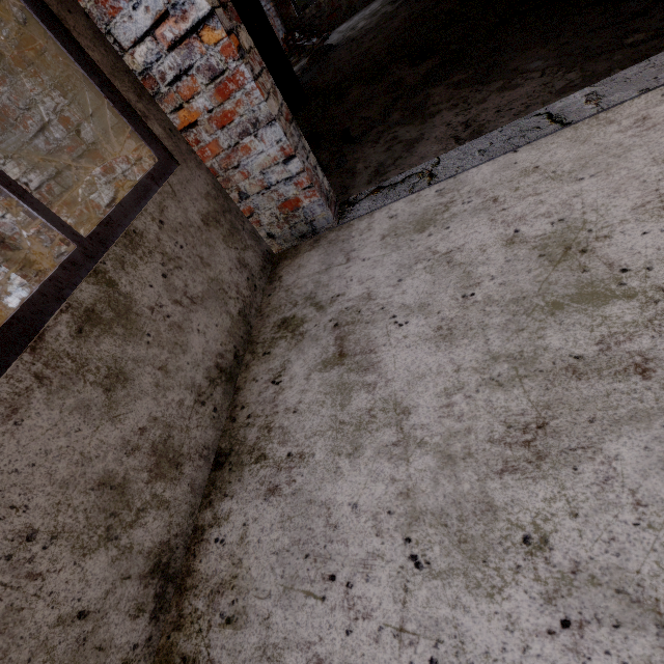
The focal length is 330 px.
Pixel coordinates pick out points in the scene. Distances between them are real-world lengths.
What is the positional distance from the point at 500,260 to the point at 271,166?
138 centimetres

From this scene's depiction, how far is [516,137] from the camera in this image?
1.83m

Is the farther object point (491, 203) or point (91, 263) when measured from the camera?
point (491, 203)

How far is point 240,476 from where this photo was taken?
1.34 metres

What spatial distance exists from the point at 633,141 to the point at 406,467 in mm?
1663

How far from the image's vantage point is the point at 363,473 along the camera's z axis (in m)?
1.10

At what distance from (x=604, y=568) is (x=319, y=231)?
2058 mm

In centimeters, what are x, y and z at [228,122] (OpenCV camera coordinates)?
(-55, -112, 178)

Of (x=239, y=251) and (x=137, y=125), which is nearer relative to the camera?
(x=137, y=125)

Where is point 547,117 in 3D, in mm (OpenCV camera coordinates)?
(1167, -1161, 1800)

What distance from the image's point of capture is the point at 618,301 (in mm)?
1040

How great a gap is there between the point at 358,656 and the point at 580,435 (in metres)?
0.80

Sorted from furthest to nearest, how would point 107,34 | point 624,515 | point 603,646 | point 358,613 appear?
point 107,34
point 358,613
point 624,515
point 603,646

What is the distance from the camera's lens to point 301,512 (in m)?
1.12

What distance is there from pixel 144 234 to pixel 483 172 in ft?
5.68

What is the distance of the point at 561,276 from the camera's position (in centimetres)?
119

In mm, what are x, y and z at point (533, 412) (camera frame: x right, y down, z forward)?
(587, 234, 965)

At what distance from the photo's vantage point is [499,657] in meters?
0.71

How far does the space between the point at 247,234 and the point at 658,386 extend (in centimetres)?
206

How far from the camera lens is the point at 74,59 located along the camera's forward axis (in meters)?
1.39

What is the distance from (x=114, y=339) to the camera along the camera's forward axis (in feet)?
3.99

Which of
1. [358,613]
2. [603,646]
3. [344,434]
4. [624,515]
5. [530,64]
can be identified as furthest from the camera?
[530,64]

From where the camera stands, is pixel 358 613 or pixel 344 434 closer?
pixel 358 613
